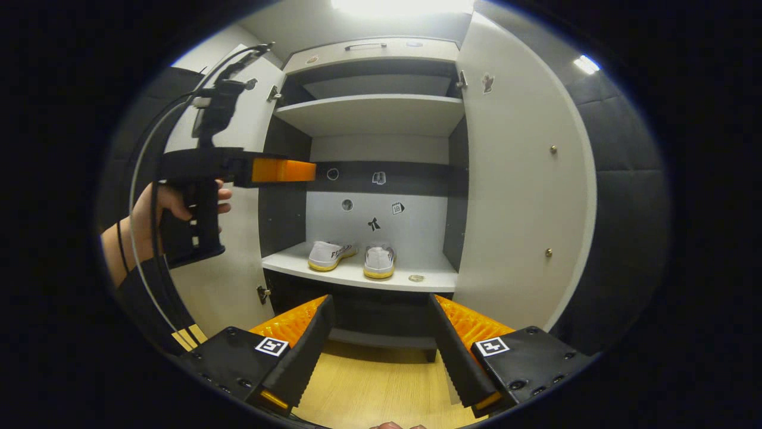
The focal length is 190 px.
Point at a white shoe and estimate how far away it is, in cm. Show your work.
Pixel: (379, 254)
Opposite edges: (365, 259), (394, 263)
Apparent size = sqrt((394 - 365)^2 + (263 - 259)^2) = 29 px
Physical size: about 6.0 cm
Distance = focal length * physical size / apparent size = 190 * 6.0 / 29 = 39.3 cm
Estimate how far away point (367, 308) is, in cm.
52.8
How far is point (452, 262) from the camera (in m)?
0.486
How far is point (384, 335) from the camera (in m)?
0.393
